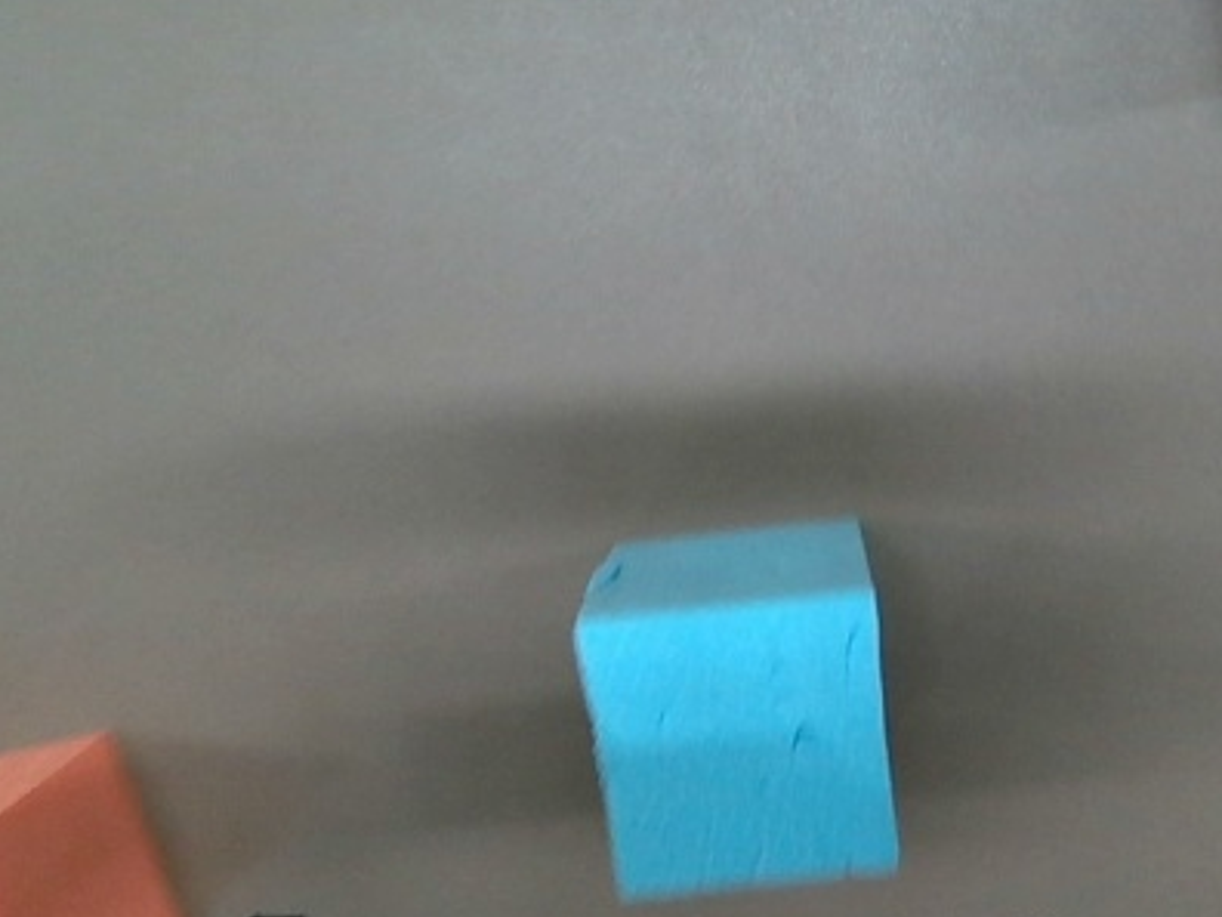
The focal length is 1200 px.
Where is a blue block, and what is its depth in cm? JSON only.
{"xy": [729, 640], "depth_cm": 22.9}
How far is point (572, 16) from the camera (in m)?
0.261
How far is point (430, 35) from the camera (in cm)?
26.2
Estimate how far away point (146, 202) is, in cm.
27.0
